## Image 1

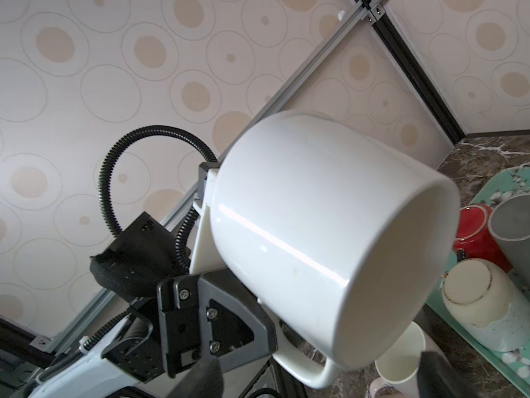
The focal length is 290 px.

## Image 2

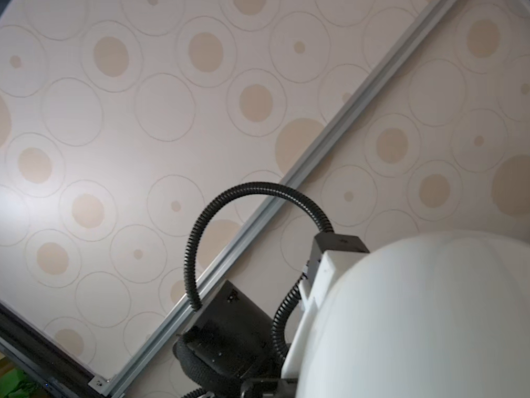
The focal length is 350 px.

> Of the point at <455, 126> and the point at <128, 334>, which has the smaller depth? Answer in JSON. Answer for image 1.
{"result": "point at <128, 334>"}
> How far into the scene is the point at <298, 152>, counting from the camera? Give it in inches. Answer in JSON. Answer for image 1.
{"result_in": 4.4}
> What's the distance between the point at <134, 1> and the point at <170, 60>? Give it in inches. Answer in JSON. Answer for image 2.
{"result_in": 3.9}
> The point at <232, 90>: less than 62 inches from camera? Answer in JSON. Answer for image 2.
{"result": true}
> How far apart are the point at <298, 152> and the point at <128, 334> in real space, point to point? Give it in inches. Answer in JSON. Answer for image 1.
{"result_in": 10.6}
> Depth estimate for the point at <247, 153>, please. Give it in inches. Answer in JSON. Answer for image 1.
{"result_in": 4.9}
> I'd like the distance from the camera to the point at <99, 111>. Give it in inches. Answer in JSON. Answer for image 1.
{"result_in": 25.6}
